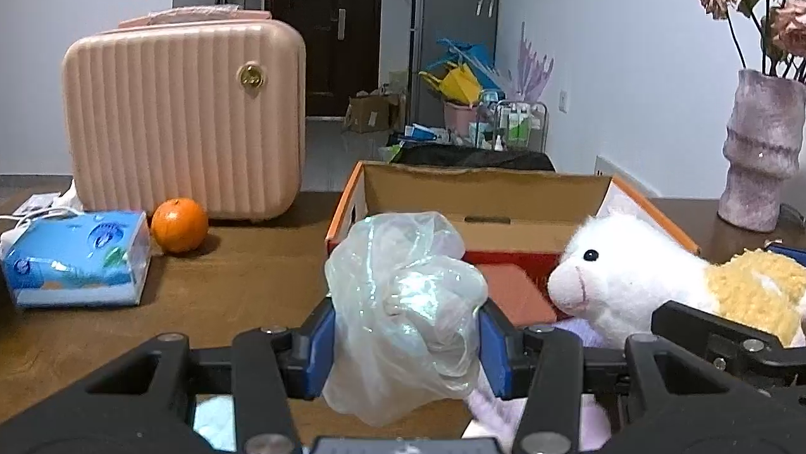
Can I get the width of the crumpled plastic bag at column 405, row 326? Reply in plain English. I'd say 3.8cm.
Say which is more distant from the camera: the crumpled plastic bag at column 405, row 326 or the open cardboard box at column 475, row 193. Reply in plain English. It's the open cardboard box.
What's the biggest dimension of the crumpled plastic bag at column 405, row 326? Reply in plain English. That's around 6.1cm.
Give me the range from the camera to the brown bench at column 235, row 275. Reply in plain English. Maybe 43.4cm.
